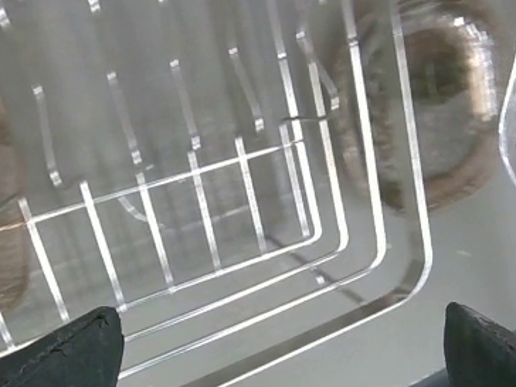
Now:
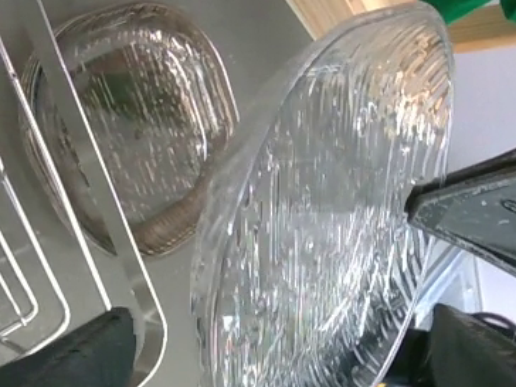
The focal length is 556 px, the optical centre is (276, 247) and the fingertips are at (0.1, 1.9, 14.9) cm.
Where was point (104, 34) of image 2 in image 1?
[411, 17]
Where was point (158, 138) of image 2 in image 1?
[438, 115]
